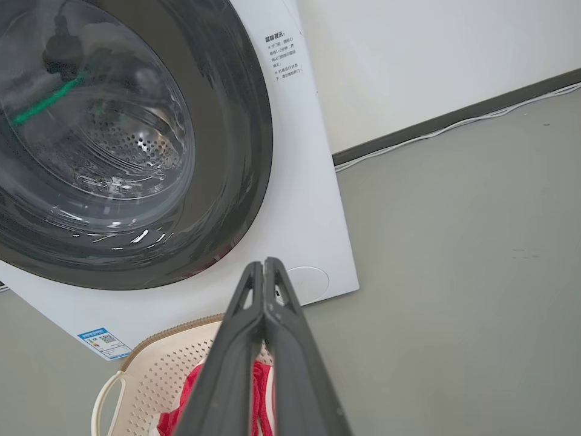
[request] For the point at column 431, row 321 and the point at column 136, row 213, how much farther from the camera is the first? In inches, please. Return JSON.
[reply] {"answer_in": 3.3}
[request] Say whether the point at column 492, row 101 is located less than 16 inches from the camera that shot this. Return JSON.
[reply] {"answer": false}
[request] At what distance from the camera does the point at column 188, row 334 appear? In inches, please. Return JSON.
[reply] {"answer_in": 19.9}
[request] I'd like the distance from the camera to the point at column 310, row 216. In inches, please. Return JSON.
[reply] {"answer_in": 18.0}
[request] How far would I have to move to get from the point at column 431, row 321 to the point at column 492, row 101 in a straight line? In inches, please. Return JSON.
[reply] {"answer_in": 26.6}
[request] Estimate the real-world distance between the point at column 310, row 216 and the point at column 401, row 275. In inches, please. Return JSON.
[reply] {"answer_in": 9.8}
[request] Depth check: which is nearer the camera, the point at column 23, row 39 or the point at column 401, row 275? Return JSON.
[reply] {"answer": "point at column 23, row 39"}
